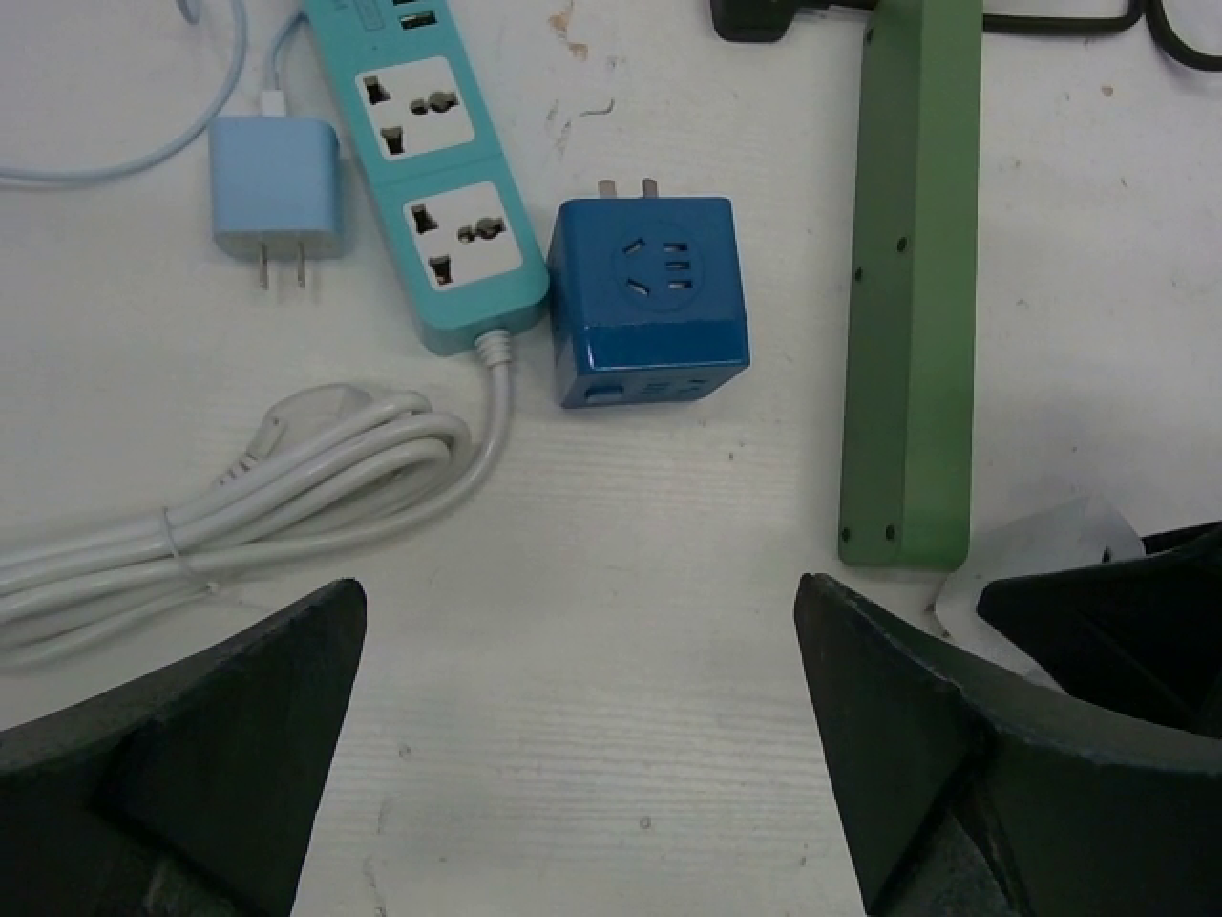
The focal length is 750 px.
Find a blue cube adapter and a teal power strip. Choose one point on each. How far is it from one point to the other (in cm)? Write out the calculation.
Blue cube adapter: at (650, 304), depth: about 24.0 cm
Teal power strip: at (430, 172), depth: about 25.9 cm
Gap across the image: about 9.1 cm
Depth gap = 25.9 - 24.0 = 1.9 cm
Straight-line distance = sqrt(gap across the image^2 + depth gap^2) = sqrt(9.1^2 + 1.9^2) = 9.3 cm
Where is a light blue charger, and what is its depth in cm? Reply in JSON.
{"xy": [277, 191], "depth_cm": 25.4}
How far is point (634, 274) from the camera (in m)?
0.240
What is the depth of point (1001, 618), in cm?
25.6
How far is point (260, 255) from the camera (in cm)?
26.4
